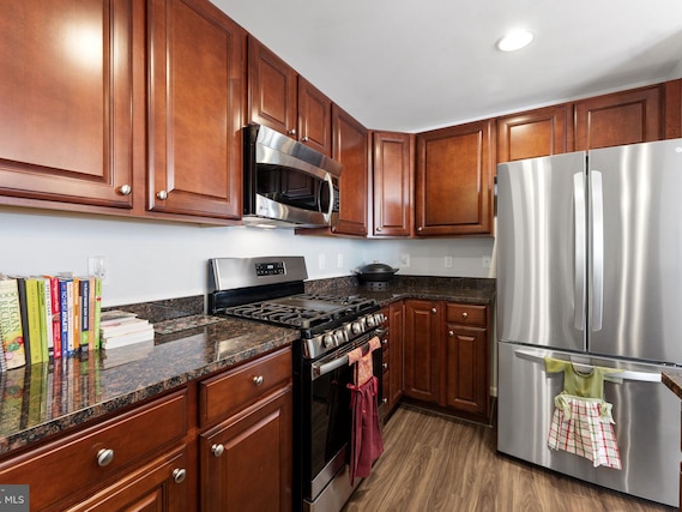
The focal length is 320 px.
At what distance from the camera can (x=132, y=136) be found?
1.08 meters

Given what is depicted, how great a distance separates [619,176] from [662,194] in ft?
0.64

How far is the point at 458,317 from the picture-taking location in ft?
7.93

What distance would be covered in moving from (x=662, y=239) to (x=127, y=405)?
7.66 feet

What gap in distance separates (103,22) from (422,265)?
2.82 m

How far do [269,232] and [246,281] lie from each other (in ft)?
1.41

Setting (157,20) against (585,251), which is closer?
(157,20)

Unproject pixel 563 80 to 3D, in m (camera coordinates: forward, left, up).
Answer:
(2.12, -1.44, 1.14)

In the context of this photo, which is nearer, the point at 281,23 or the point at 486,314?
the point at 281,23

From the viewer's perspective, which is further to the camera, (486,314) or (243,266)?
(486,314)

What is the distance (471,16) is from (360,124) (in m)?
1.22

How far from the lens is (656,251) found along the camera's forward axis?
1652mm

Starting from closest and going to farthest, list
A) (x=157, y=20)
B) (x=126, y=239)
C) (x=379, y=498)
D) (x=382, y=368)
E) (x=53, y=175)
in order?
(x=53, y=175), (x=157, y=20), (x=126, y=239), (x=379, y=498), (x=382, y=368)

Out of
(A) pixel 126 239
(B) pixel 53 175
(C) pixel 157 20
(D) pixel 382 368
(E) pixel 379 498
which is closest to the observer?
(B) pixel 53 175

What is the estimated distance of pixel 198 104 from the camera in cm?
130

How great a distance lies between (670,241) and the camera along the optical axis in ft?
5.34

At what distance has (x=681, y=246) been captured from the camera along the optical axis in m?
1.61

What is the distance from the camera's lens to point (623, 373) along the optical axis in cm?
171

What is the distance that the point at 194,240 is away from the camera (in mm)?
1648

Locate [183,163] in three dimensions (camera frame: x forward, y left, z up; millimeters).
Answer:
(1244, 627, 368)

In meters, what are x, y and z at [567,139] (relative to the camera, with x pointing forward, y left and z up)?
(2.28, -1.57, 0.81)

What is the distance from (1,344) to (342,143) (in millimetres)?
2081

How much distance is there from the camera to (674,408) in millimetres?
1650
